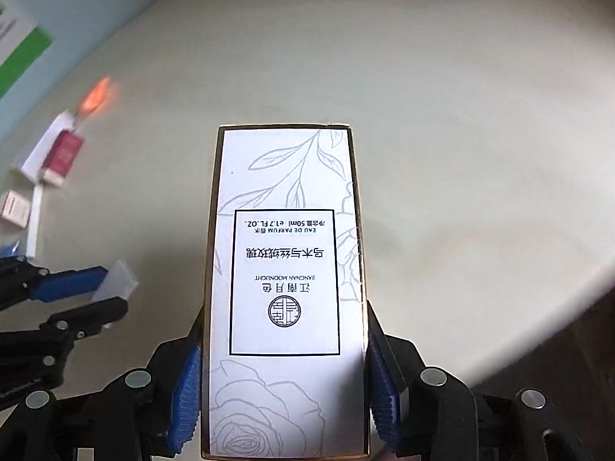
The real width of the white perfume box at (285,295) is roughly five centimetres.
